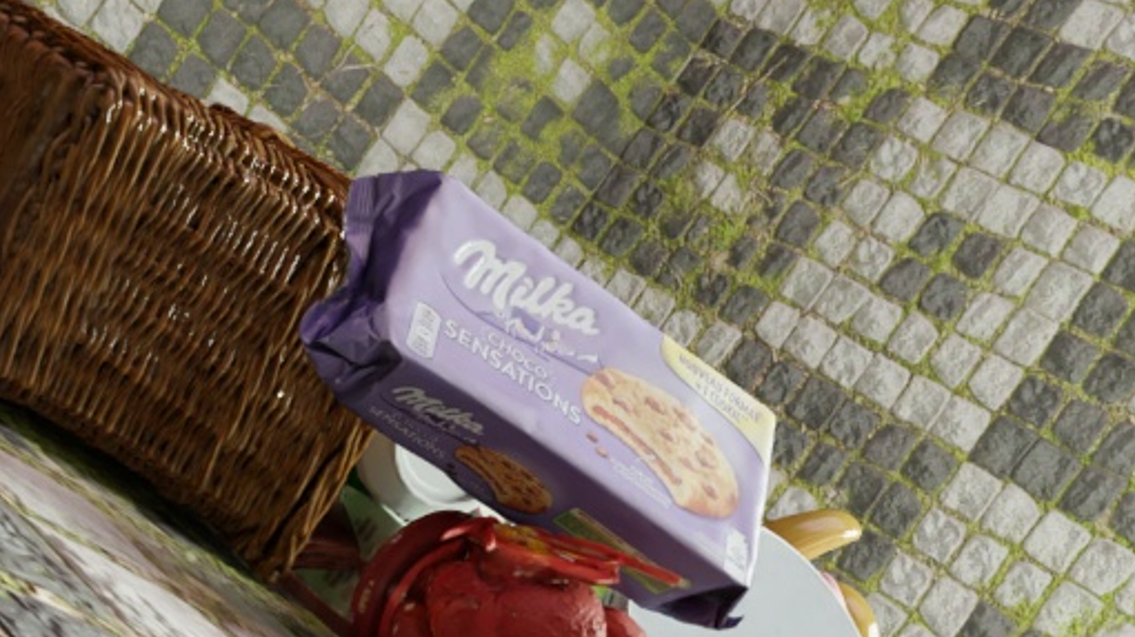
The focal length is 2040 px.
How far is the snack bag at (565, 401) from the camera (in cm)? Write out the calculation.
Opposite edges: (341, 237), (757, 544)
Actual size ~ 19.6 cm
Apparent size = sqrt((757 - 341)**2 + (544 - 237)**2) = 517 px
Distance from the camera = focal length * actual size / apparent size = 2040 * 19.6 / 517 = 77.3 cm
